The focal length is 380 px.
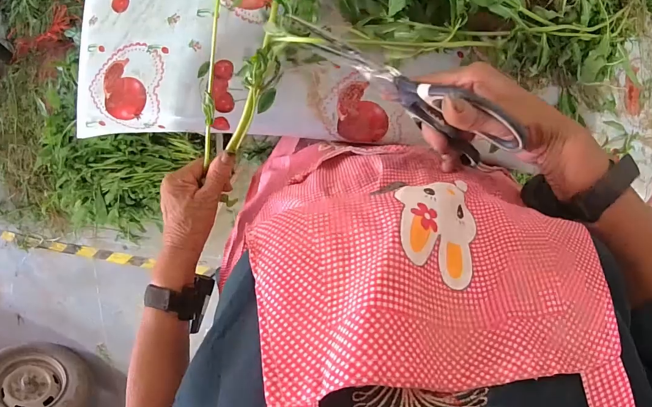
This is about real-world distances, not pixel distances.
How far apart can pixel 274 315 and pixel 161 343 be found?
7.99 inches

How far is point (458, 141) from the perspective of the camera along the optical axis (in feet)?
0.992

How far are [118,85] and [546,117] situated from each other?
46.3cm

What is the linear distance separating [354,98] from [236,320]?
31.0 centimetres

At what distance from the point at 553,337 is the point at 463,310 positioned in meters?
0.054

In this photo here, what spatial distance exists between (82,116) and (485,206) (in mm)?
486

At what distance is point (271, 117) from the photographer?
1.411ft

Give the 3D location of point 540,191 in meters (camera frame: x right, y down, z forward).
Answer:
(0.200, -0.012, 0.310)

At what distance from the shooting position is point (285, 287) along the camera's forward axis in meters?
0.195

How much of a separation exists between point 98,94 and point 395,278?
435 mm

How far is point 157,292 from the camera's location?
34.2cm

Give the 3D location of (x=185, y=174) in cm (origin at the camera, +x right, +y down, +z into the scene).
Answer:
(-14.6, -3.1, 37.4)

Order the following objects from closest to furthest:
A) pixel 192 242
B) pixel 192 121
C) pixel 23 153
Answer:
pixel 192 242, pixel 192 121, pixel 23 153

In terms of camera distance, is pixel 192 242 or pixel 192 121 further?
pixel 192 121

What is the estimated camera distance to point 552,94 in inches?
17.42

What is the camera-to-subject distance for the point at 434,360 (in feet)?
0.539

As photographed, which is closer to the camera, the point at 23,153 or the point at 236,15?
the point at 236,15

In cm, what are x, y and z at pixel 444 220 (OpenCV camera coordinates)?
(7.3, 1.0, 22.5)

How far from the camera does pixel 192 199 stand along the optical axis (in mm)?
369

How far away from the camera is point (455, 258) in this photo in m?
0.215

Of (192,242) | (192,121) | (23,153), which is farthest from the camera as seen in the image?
(23,153)

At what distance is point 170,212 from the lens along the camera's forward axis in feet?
1.210
